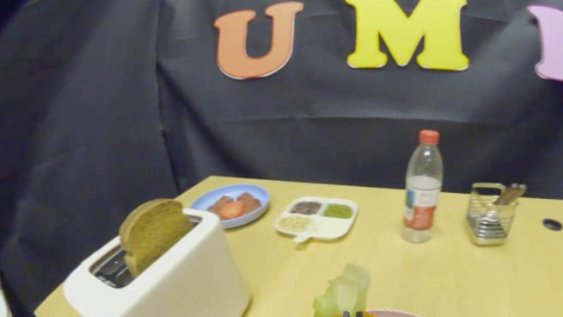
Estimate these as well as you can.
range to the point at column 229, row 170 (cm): 100
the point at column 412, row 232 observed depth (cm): 45
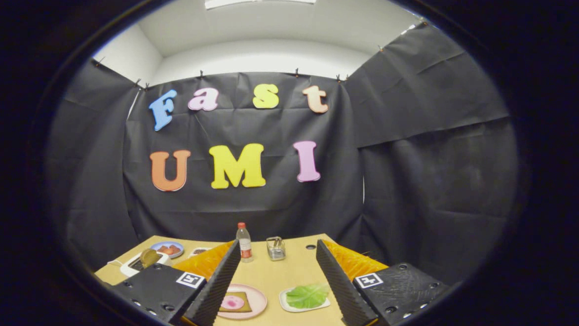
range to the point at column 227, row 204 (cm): 93
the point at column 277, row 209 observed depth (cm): 100
